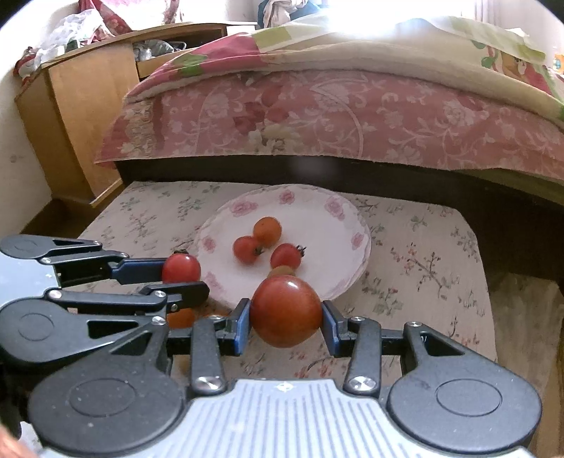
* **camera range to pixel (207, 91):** 33.3cm.
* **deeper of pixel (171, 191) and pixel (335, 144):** Pixel (171, 191).
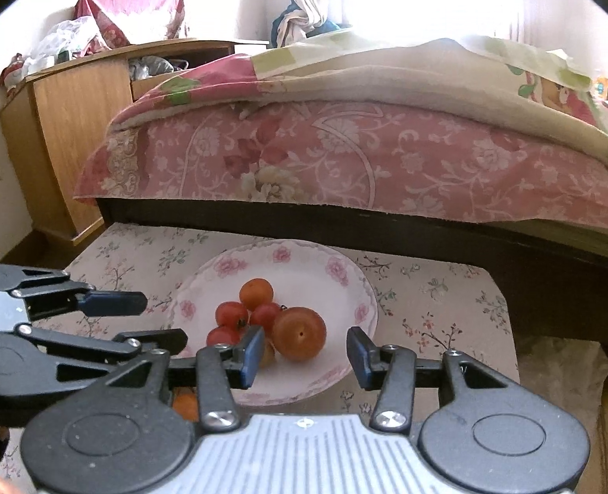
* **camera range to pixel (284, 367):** 21.9cm.
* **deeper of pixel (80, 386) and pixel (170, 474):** Pixel (80, 386).
